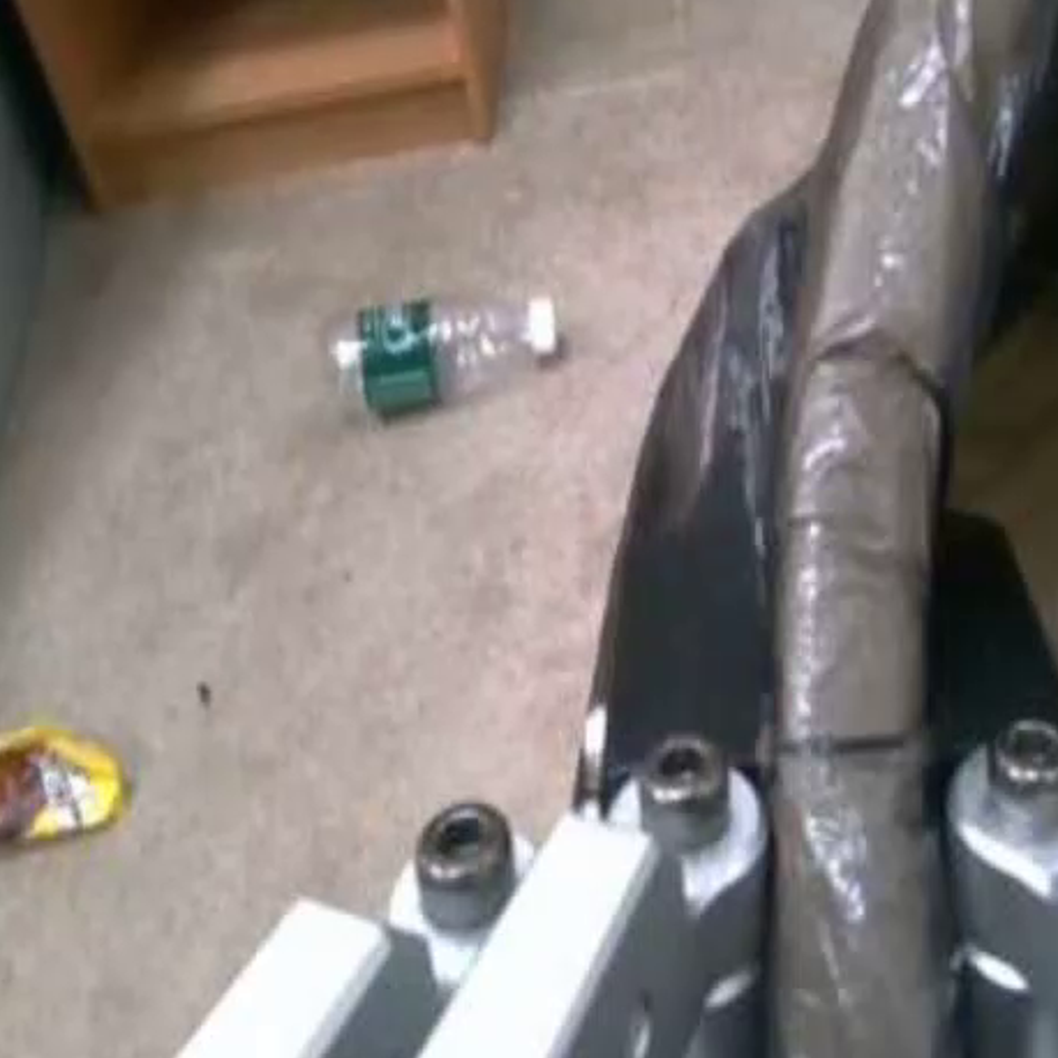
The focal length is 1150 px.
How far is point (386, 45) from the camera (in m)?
1.11
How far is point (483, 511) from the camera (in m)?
0.81
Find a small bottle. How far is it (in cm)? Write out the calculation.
Pixel: (412, 356)
Endpoints: (338, 371), (554, 323)
Apparent size = sqrt((554 - 338)^2 + (371 - 323)^2) = 221 px
True size ≈ 16.2 cm
Depth = focal length * true size / apparent size = 1150 * 16.2 / 221 = 84.3 cm
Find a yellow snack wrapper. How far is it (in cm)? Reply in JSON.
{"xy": [42, 779], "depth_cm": 68.4}
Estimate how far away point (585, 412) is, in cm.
85.9
